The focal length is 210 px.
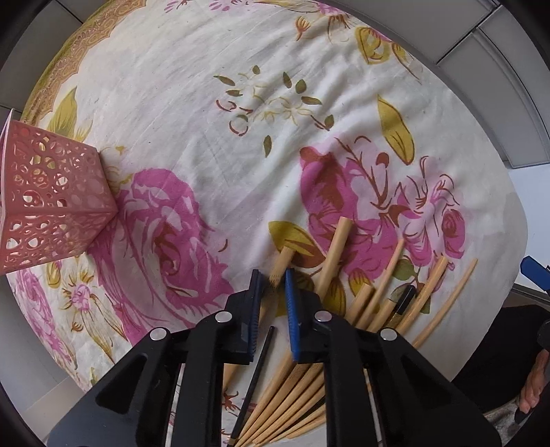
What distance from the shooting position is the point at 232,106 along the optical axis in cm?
12.0

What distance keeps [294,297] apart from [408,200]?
9.8 cm

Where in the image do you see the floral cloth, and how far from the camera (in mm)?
(241, 138), 122 mm

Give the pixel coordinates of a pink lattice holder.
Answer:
(52,206)

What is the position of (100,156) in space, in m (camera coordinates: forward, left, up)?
(0.124, 0.145, 0.057)

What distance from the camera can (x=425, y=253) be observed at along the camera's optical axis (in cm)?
12.2

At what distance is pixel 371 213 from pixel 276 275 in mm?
70

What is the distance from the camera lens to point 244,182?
0.123 meters

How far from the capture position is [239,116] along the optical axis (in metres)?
0.121

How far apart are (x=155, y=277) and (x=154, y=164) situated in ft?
0.256

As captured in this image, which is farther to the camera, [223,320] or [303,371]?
[303,371]

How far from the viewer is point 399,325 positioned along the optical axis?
12.3 centimetres

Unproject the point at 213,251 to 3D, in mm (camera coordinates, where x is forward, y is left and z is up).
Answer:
(126, 38, -16)

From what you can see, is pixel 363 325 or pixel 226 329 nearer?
pixel 226 329

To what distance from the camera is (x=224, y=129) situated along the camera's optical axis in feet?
0.399

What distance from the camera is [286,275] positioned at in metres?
0.119

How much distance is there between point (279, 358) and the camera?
129 mm

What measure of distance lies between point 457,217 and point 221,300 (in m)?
0.184
